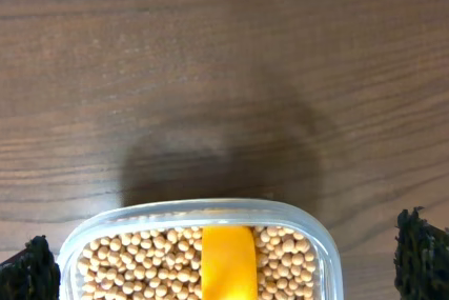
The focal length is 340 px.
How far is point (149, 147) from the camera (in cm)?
25.0
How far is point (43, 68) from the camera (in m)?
0.242
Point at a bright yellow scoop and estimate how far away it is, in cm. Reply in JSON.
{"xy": [229, 254], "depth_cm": 18.8}
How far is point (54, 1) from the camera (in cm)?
23.4
